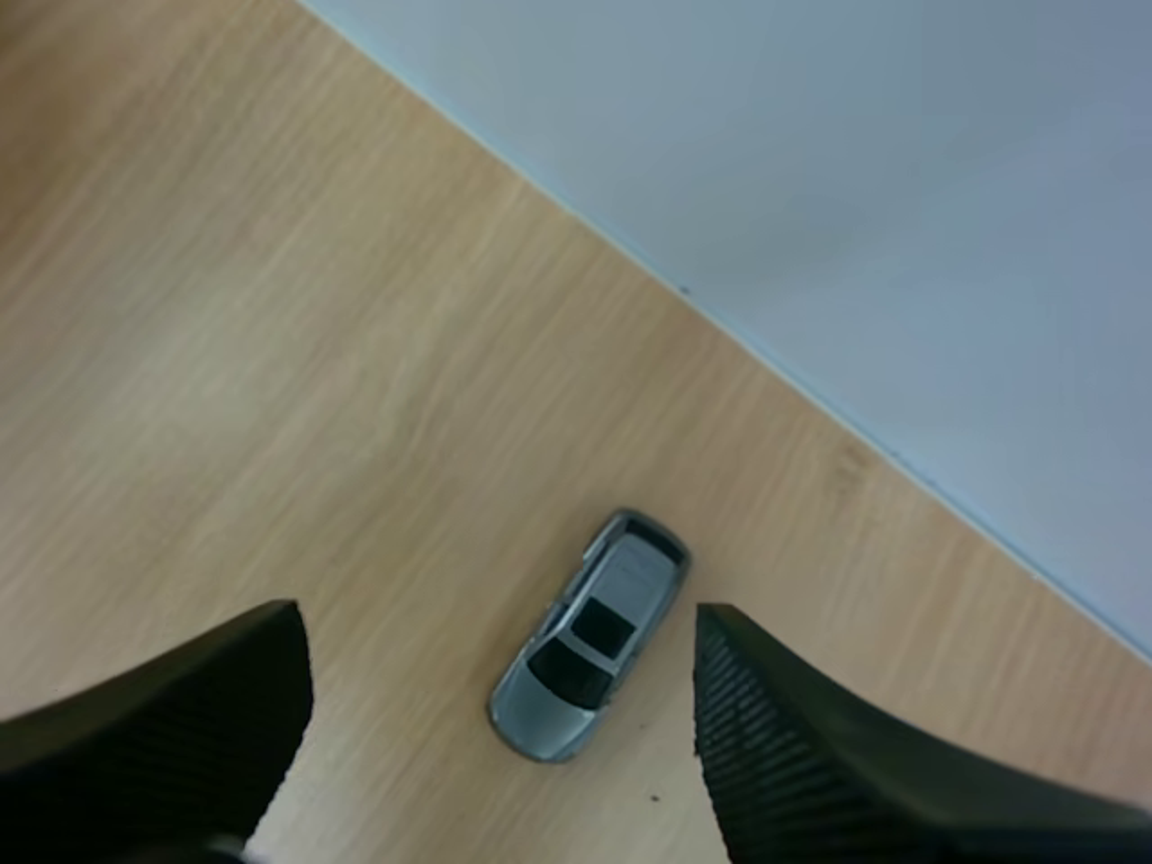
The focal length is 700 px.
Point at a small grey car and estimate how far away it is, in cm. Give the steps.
Position in the image: (593, 634)
Endpoints: (519, 751), (659, 525)
Apparent size = sqrt((659 - 519)**2 + (751 - 525)**2) = 266 px
Actual size ~ 6.5 cm
Depth = focal length * actual size / apparent size = 700 * 6.5 / 266 = 17.1 cm
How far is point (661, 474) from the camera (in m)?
0.199
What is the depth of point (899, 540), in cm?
20.9
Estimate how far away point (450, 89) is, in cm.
19.1
